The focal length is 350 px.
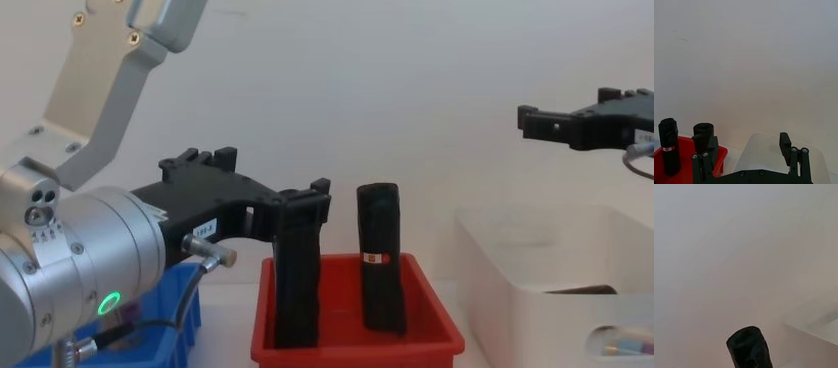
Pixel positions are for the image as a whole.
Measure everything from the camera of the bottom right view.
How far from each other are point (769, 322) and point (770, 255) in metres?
0.115

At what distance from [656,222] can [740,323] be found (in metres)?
0.209

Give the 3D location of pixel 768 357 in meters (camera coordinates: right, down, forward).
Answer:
(0.027, 0.097, 0.406)

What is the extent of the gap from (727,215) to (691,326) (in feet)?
0.588

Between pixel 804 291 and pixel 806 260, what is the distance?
5.5 centimetres

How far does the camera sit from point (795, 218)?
601 millimetres

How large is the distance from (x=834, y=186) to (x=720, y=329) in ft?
1.076

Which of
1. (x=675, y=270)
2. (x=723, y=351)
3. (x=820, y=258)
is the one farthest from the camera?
(x=820, y=258)

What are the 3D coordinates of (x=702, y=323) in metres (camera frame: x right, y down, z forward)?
(-0.068, 0.075, 0.536)

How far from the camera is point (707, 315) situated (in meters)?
0.539

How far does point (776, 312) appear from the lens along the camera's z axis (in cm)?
60.3

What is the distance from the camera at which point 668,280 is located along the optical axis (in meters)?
0.502

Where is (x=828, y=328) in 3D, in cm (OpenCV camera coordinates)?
(14.4, 9.2, 60.0)

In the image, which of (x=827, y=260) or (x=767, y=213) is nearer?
(x=767, y=213)

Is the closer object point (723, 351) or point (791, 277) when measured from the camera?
point (723, 351)

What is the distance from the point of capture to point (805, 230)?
2.013ft

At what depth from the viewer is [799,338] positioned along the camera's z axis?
1.633 ft

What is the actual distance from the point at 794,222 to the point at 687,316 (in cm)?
24.2

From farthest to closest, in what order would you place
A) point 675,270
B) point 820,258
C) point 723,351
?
point 820,258
point 723,351
point 675,270

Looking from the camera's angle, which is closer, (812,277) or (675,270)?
(675,270)

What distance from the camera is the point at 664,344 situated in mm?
508

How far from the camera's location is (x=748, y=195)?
552mm

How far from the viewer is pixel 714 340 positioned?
549 millimetres
